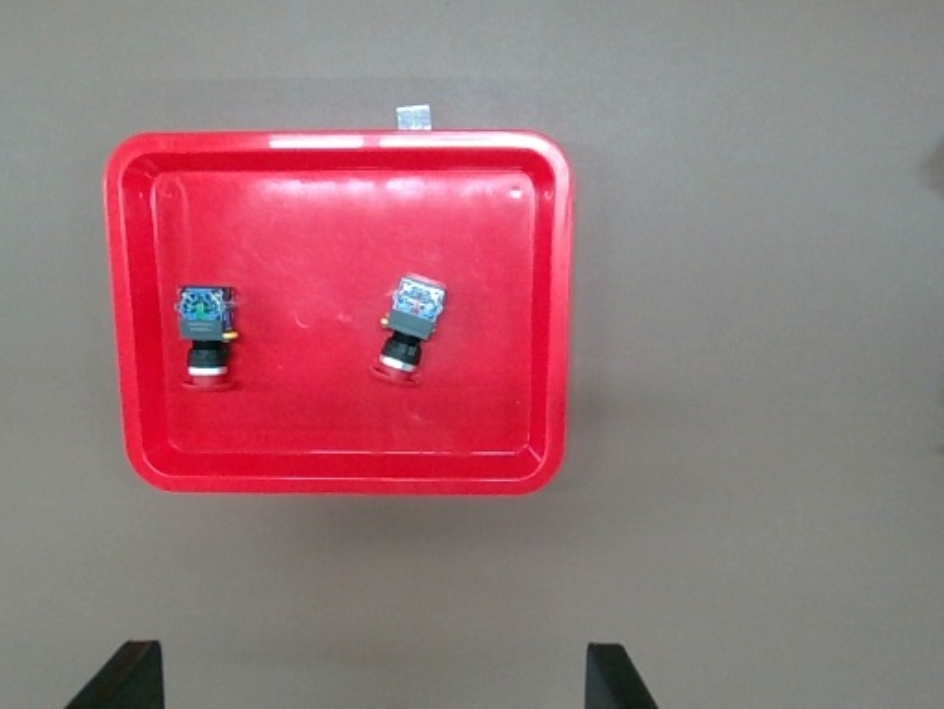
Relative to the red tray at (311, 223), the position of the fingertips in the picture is lower.
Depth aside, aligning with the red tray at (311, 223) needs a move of 0.072 metres left and 0.151 metres up.
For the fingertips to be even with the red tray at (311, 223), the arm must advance 0.382 metres.
